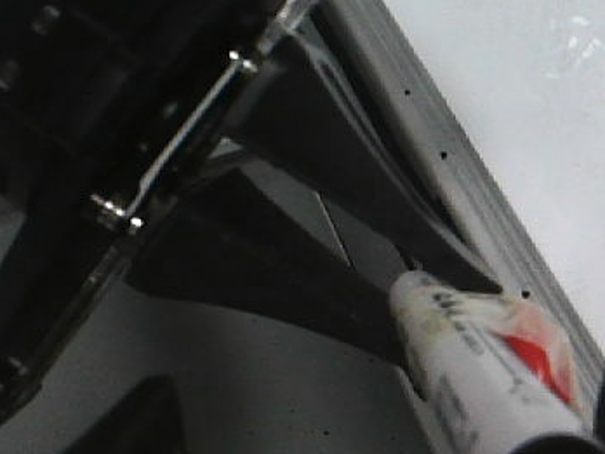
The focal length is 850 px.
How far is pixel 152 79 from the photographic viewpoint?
6.27 inches

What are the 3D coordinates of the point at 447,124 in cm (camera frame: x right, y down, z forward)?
(5.2, -3.7, 30.4)

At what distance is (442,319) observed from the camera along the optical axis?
0.462 feet

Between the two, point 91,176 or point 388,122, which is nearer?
point 91,176

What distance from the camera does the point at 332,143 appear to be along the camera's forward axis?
170 millimetres

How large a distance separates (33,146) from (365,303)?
0.073 m

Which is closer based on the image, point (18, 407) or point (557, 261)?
point (18, 407)

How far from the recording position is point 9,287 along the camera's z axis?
18.1cm

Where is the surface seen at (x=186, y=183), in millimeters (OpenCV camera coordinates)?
(-23, -9, 175)

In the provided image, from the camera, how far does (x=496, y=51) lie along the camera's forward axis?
0.294 metres

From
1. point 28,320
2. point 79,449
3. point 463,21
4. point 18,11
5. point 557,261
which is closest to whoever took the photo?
point 79,449

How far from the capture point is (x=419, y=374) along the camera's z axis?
13.4 cm

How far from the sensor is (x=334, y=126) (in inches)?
6.66

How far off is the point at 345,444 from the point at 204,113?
80.4 cm

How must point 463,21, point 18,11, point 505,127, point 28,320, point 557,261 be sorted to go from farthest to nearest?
point 463,21
point 505,127
point 557,261
point 28,320
point 18,11

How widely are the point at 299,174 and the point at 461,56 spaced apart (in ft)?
0.507

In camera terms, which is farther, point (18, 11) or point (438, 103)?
point (438, 103)

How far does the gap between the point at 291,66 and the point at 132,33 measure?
0.030 m

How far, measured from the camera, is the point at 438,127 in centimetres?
30.5

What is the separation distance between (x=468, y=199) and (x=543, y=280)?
1.59 inches

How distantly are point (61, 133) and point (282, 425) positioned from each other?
2.705ft

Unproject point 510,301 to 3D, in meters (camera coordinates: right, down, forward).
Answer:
(0.038, 0.014, 0.155)

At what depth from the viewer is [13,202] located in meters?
0.181
